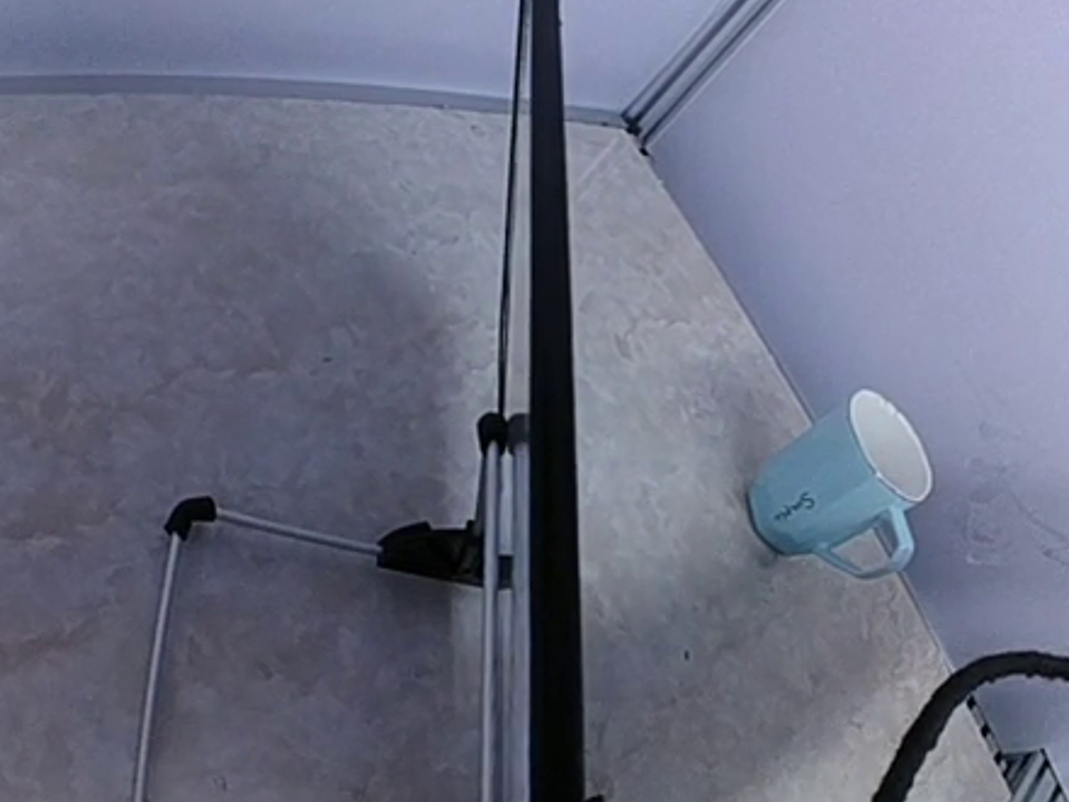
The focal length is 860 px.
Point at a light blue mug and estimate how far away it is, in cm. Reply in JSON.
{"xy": [849, 477], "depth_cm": 51.8}
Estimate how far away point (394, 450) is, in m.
0.452
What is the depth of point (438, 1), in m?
0.595
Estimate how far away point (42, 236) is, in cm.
39.0
